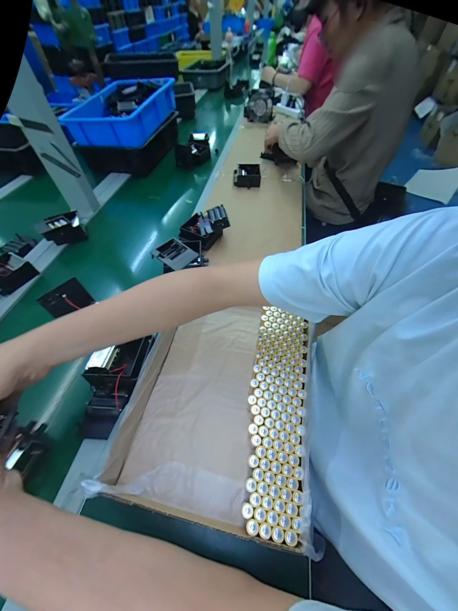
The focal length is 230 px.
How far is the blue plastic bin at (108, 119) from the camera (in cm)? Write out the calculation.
Edge pixels: (58, 117), (173, 113)
Real span ≈ 43.7 cm
Apparent span = √((173 - 58)² + (117 - 113)²) = 115 px
Depth = focal length × real span / apparent span = 230 × 43.7 / 115 = 87.4 cm
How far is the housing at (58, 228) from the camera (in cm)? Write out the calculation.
Edge pixels: (41, 234), (81, 223)
Real span ≈ 11.7 cm
Apparent span = √((81 - 41)² + (234 - 223)²) = 41 px
Depth = focal length × real span / apparent span = 230 × 11.7 / 41 = 65.6 cm
